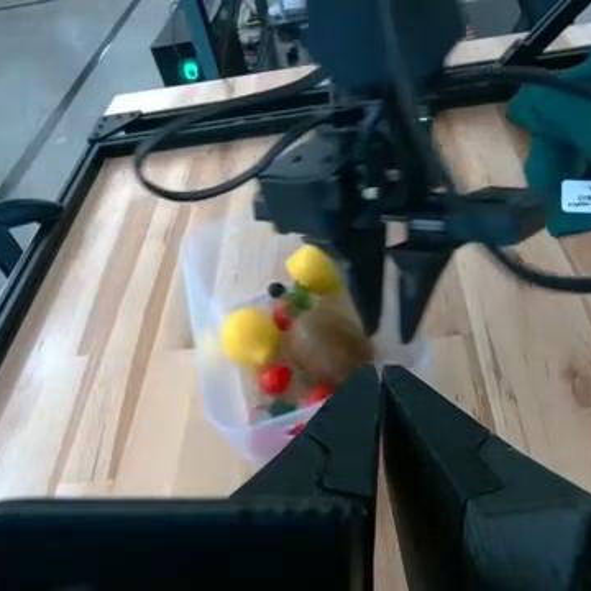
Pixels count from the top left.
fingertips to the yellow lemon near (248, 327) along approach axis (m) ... 0.258
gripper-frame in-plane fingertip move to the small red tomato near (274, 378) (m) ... 0.056 to the left, 0.124 down
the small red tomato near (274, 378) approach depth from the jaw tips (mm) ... 237
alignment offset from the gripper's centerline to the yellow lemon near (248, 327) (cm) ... 7.6 to the left, 9.4 down
